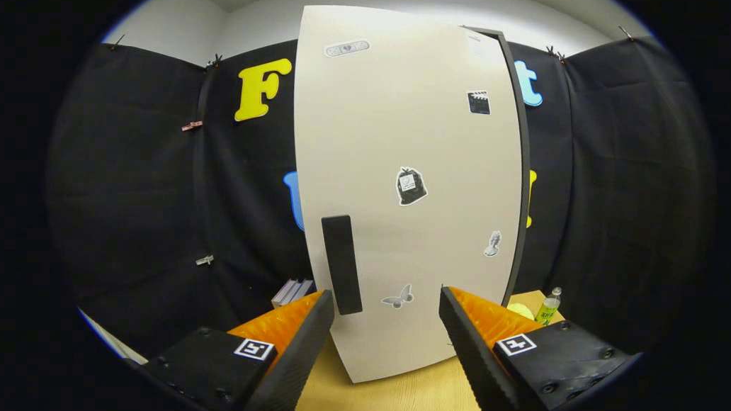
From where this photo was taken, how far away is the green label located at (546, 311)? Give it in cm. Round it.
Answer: about 43 centimeters
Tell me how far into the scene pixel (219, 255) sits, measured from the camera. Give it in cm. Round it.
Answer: about 87 centimeters
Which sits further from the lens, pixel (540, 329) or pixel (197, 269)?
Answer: pixel (197, 269)
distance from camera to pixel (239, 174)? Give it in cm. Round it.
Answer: about 82 centimeters
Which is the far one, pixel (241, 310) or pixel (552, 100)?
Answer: pixel (241, 310)
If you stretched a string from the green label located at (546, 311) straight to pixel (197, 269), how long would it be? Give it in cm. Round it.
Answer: about 127 centimeters
